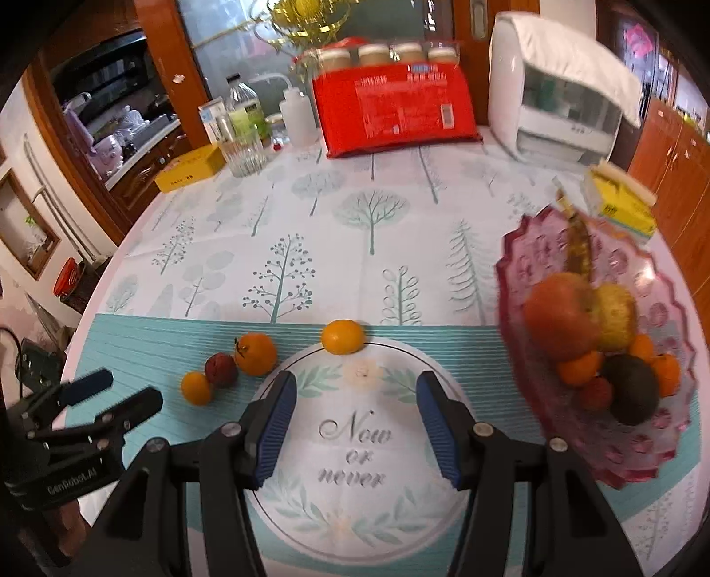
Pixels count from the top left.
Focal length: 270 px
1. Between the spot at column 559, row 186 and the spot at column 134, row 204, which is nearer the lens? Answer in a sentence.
Comparing the spot at column 134, row 204 with the spot at column 559, row 186, the nearer to the camera is the spot at column 559, row 186.
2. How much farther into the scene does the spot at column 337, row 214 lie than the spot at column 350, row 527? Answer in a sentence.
Taking the spot at column 350, row 527 as the reference, the spot at column 337, row 214 is farther away by 18.4 centimeters.
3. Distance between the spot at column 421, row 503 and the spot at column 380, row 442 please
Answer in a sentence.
The estimated distance from the spot at column 380, row 442 to the spot at column 421, row 503 is 6.3 centimeters.
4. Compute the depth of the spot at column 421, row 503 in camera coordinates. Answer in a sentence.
The z-distance from the camera to the spot at column 421, row 503 is 16.3 centimeters.
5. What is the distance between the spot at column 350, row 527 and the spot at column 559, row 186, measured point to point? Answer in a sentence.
The segment joining the spot at column 350, row 527 and the spot at column 559, row 186 has a length of 54.5 centimeters.
